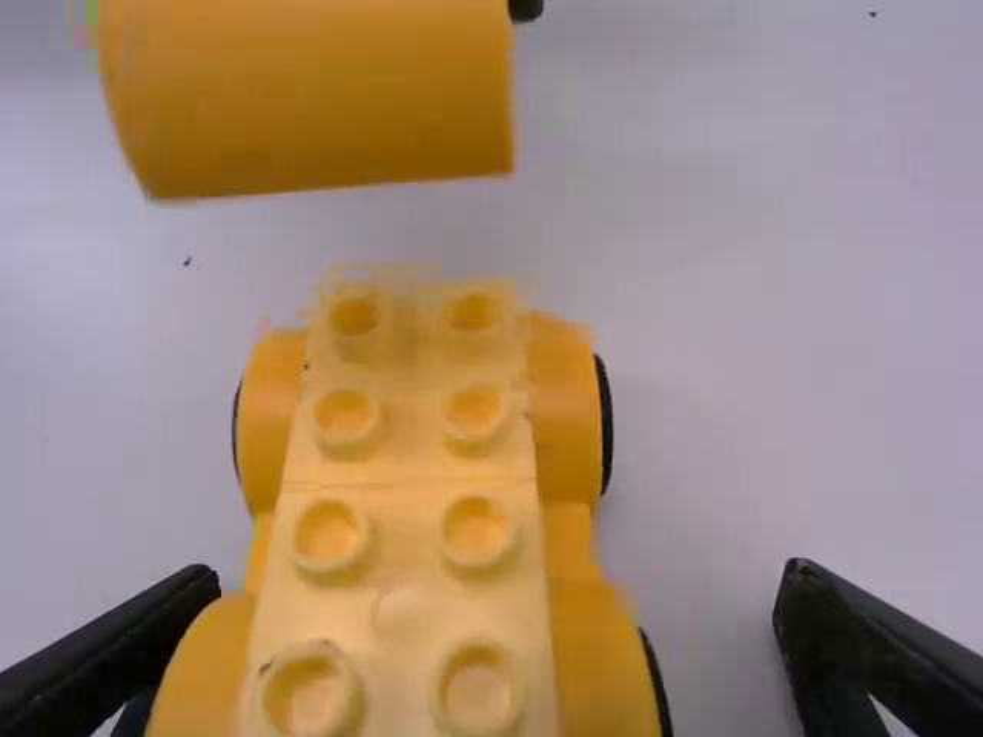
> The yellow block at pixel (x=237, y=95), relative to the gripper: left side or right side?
Left.
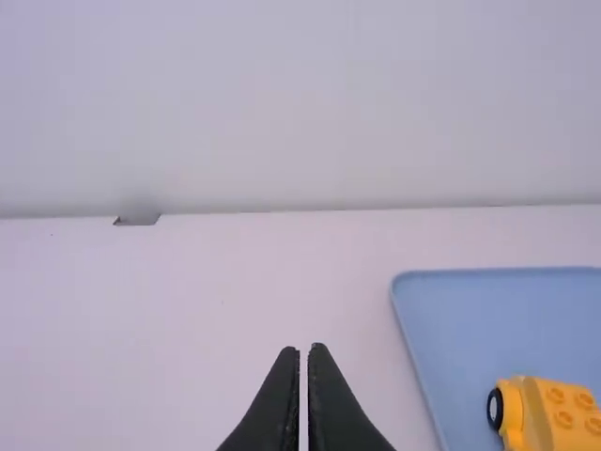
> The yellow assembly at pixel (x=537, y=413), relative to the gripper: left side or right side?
Right.
